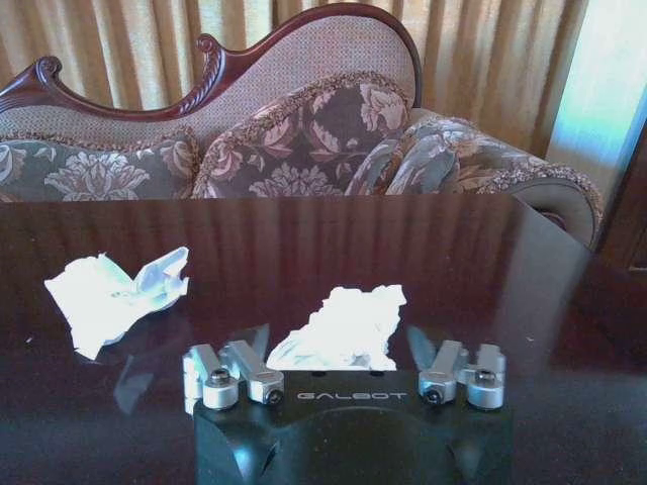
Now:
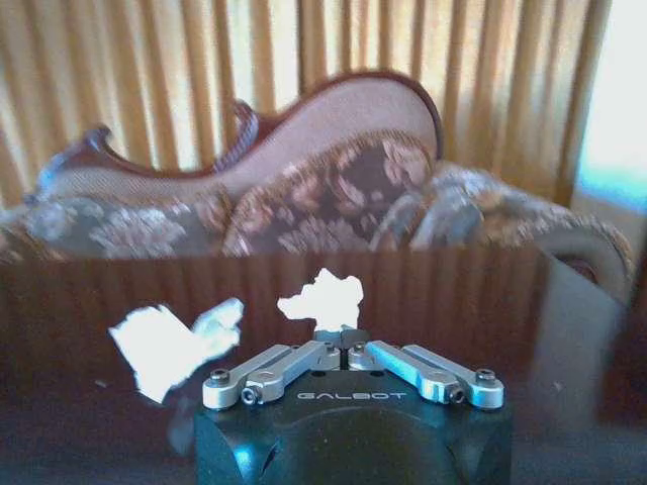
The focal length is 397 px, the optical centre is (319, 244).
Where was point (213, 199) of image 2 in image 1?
[180, 143]
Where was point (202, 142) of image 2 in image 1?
[167, 81]
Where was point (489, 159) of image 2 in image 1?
[469, 107]
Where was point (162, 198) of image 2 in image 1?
[123, 141]
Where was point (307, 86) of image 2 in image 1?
[280, 18]
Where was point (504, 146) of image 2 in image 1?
[484, 94]
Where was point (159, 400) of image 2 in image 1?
[93, 357]
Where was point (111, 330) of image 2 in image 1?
[46, 281]
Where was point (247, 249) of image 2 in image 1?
[216, 196]
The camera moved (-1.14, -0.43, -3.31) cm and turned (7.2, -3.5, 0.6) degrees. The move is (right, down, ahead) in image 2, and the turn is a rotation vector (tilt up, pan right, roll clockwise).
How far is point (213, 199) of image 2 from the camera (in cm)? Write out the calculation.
In image 1: (180, 143)
Lens distortion: small
Without the rotation = (180, 143) rotated by (-7.2, 3.5, -0.6) degrees = (209, 197)
Disparity in x = 209 − 213 = -4 px, too small to triangulate
Depth ≈ 146.1 cm
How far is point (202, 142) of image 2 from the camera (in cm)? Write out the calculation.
In image 1: (167, 81)
Lens distortion: small
Without the rotation = (167, 81) rotated by (-7.2, 3.5, -0.6) degrees = (198, 141)
Disparity in x = 198 − 202 = -4 px, too small to triangulate
Depth ≈ 209.5 cm
